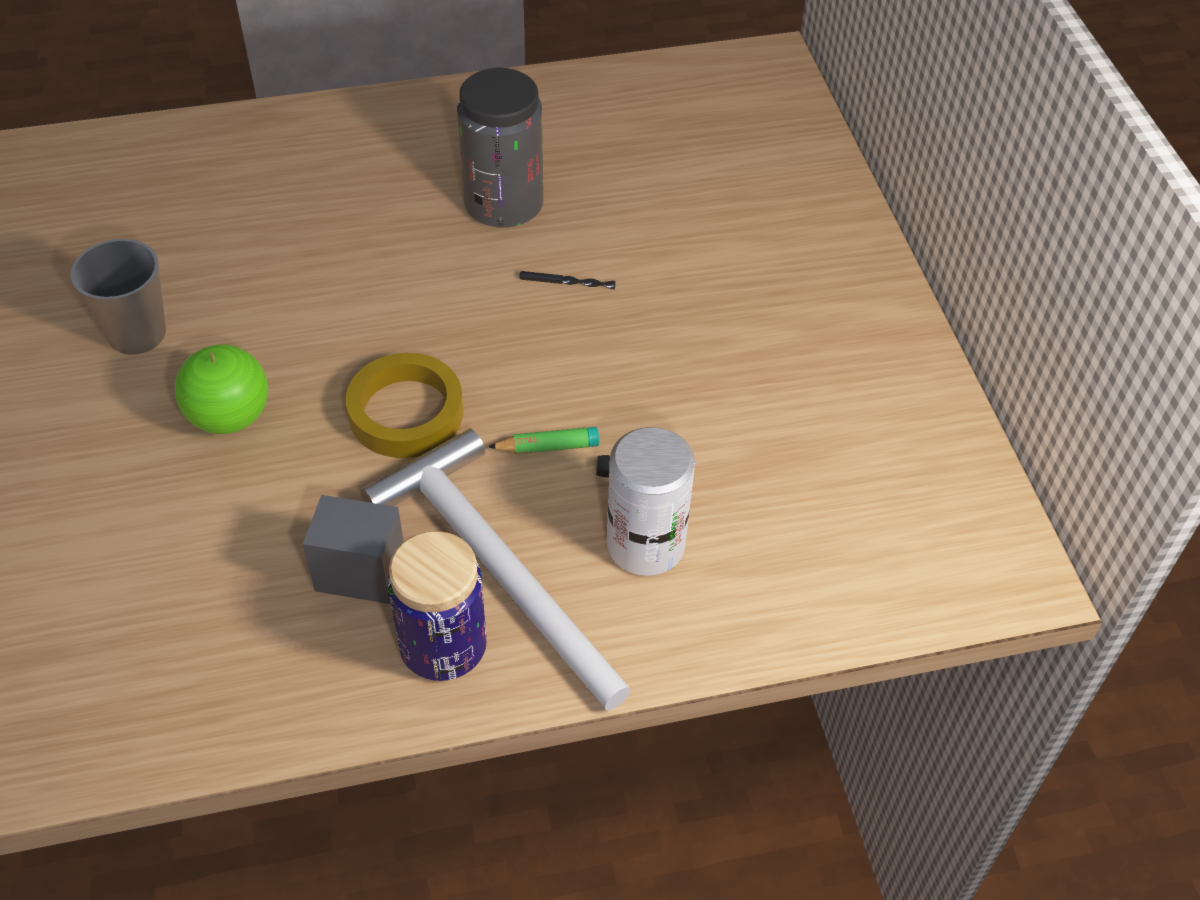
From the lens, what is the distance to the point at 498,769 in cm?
201.3

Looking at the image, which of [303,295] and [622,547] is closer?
[622,547]

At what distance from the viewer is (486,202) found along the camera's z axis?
1.408 meters

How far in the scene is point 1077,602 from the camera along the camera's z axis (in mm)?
1177

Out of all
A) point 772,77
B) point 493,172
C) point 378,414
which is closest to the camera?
point 378,414

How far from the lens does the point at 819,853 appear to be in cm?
194.6

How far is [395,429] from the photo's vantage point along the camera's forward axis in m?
1.245

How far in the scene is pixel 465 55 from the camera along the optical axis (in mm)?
2822

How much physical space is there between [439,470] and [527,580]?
0.449ft

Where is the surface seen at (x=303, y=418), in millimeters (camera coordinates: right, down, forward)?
(-266, -28, 1282)

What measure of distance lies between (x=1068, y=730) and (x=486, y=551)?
0.565m

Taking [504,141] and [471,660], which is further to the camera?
[504,141]

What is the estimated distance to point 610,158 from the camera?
1507 millimetres

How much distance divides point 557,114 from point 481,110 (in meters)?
0.234

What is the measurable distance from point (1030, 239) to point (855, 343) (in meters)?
0.211

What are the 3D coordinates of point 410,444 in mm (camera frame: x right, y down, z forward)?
(-165, -5, 1243)

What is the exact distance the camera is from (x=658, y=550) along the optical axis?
115.3 cm
